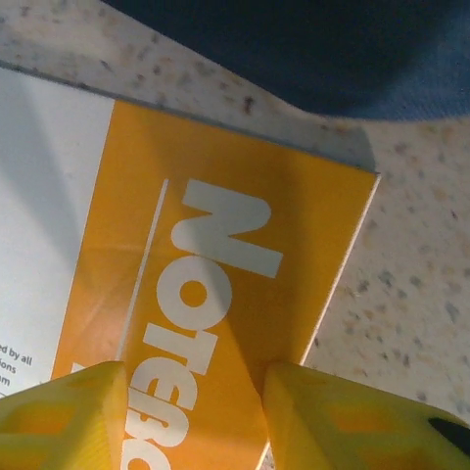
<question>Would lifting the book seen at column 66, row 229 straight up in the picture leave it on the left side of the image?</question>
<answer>yes</answer>
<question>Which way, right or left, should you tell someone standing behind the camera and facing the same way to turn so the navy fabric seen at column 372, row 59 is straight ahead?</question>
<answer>right</answer>
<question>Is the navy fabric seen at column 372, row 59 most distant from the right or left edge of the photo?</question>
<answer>left</answer>
